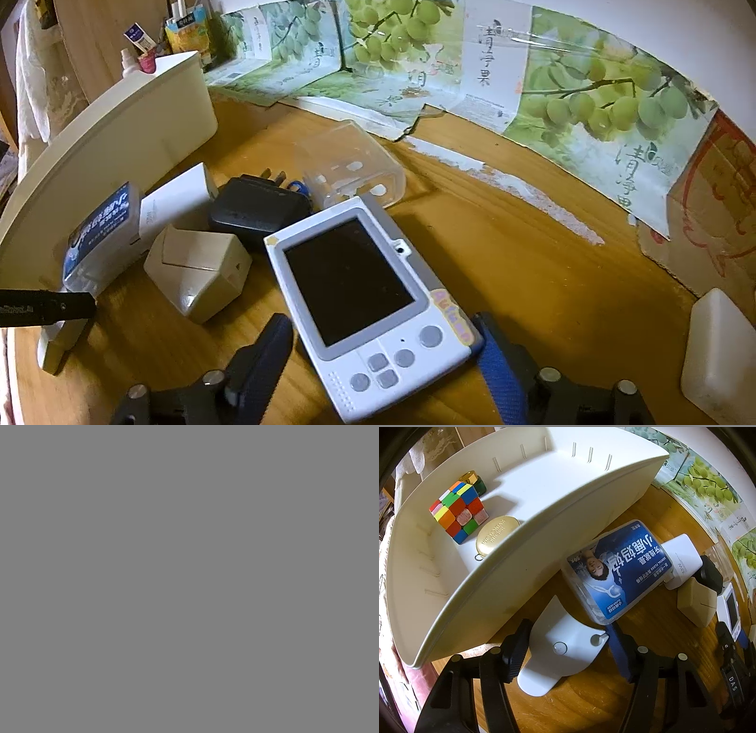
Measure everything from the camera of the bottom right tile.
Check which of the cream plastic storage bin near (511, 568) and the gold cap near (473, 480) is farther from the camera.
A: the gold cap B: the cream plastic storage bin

A

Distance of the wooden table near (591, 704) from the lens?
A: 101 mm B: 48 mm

A

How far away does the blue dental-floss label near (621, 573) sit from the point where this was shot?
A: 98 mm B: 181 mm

A

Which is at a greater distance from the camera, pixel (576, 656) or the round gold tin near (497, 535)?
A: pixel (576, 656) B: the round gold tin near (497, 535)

B

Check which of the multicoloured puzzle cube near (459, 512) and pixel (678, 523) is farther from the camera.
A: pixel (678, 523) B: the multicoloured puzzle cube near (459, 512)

A

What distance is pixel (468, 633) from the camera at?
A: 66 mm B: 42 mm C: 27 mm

A

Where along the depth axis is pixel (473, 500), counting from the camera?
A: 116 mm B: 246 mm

A

